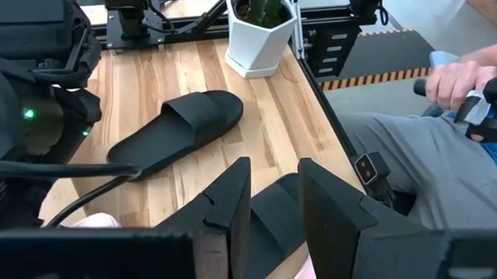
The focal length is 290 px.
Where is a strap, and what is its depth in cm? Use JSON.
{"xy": [274, 207], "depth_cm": 40.7}
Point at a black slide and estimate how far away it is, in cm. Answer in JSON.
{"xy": [200, 115], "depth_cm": 49.3}
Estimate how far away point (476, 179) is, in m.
0.608
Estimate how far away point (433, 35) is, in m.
2.463
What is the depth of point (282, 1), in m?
0.598
